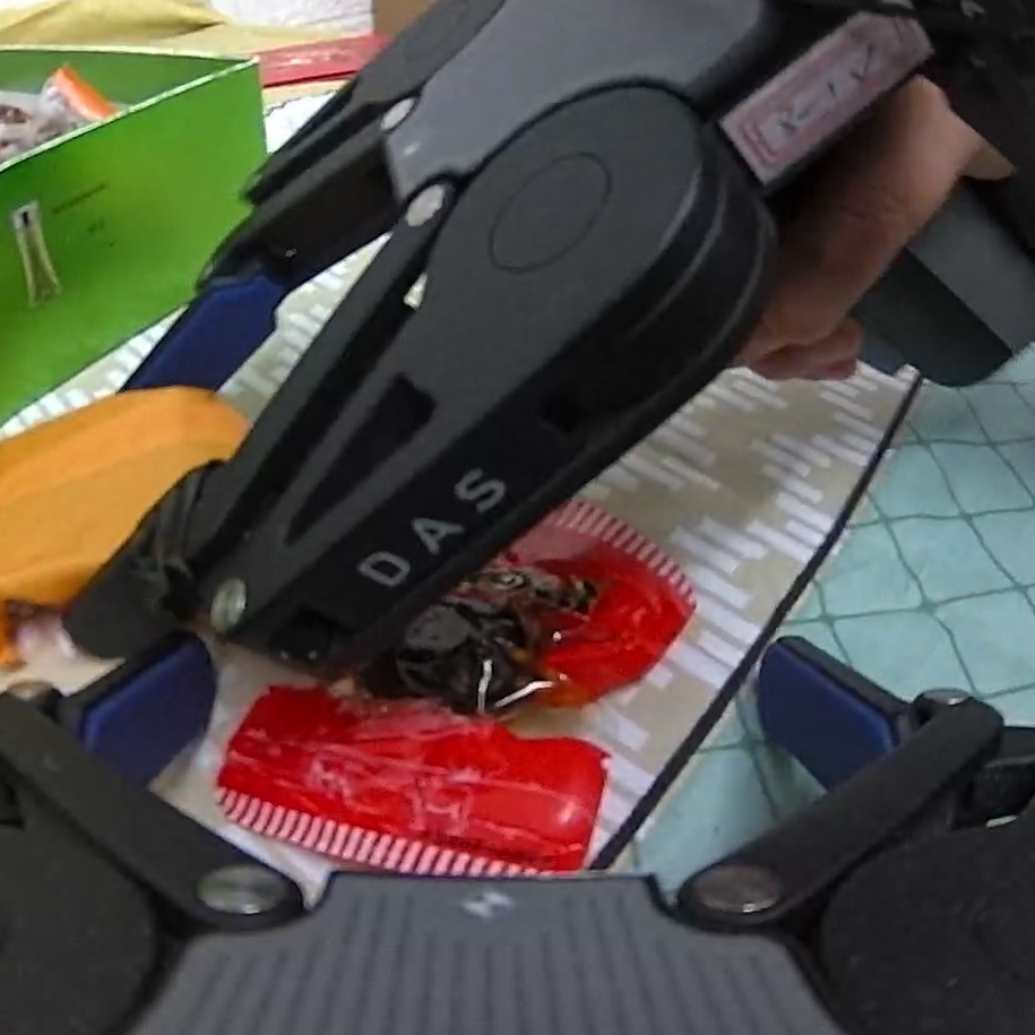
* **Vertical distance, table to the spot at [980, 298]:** 2.3 inches
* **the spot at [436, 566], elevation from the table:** 2.1 inches
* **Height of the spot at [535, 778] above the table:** 0.6 inches
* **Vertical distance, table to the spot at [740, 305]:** 3.4 inches
